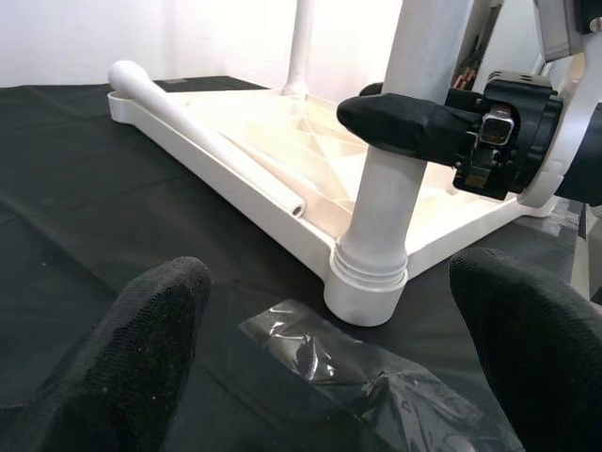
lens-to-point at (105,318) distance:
0.068 m
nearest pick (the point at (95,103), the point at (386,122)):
The point at (386,122)
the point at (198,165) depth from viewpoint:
0.429 m
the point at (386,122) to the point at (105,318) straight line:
0.167 m
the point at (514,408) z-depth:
0.076 m
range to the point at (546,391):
0.068 m
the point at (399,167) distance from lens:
0.226 m
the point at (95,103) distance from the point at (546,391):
0.687 m
